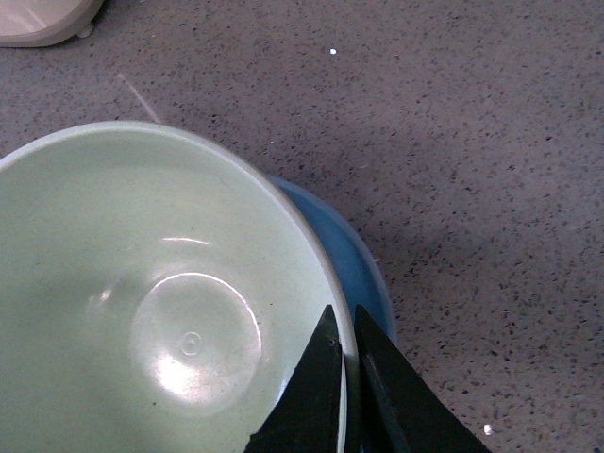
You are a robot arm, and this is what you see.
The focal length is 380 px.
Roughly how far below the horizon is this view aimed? Approximately 73°
